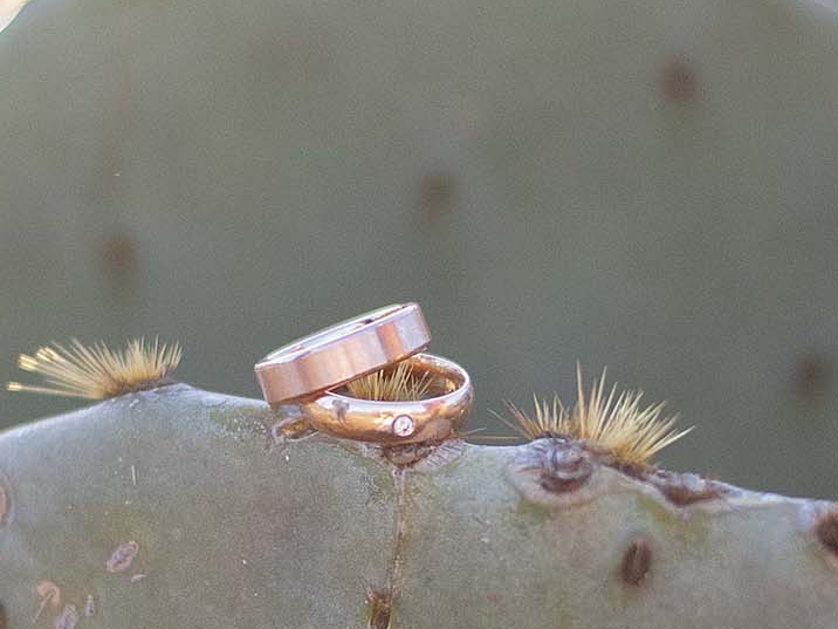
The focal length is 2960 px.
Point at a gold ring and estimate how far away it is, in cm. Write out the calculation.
Location: (398, 409)
Endpoints: (306, 421), (473, 392)
Apparent span = √((473 − 306)² + (421 − 392)²) = 169 px
Physical span ≈ 1.9 cm
Distance = focal length × physical span ÷ apparent span = 2960 × 1.9 ÷ 169 = 33.3 cm
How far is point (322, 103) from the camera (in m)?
0.435
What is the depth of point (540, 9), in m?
0.439
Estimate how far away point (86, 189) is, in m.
0.432
